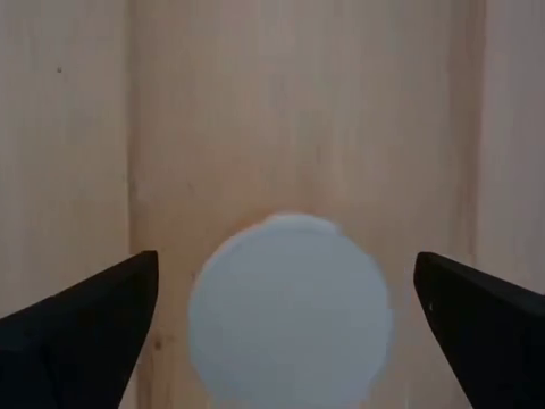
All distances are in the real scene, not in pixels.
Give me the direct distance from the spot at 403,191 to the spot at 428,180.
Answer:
Roughly 1.2 centimeters.
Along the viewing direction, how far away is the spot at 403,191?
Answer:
Depth: 15.2 centimeters.
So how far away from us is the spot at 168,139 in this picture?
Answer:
Estimated at 14.1 centimeters.
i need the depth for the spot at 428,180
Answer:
15.3 centimeters.
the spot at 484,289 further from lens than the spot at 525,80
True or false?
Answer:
False.
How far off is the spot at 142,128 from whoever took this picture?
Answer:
Around 14.0 centimeters.
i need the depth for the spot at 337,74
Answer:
Its depth is about 14.6 centimeters.
